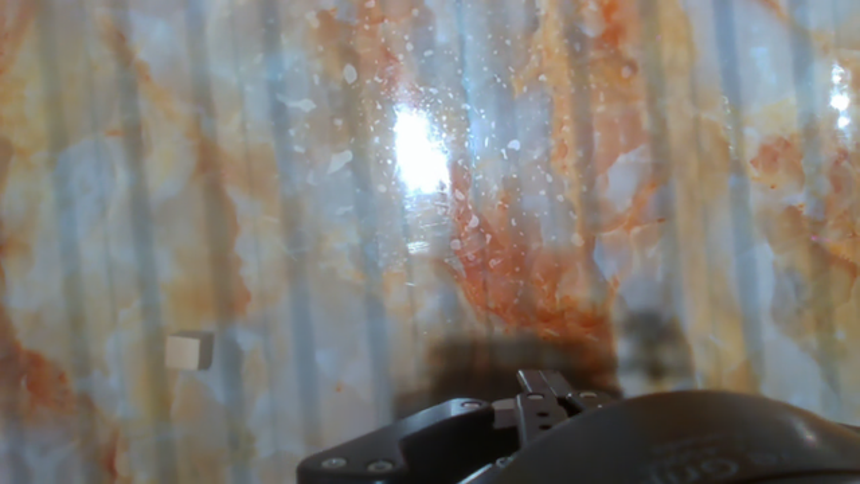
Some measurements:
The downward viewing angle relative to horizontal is 89°.
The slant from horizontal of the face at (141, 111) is 0°.
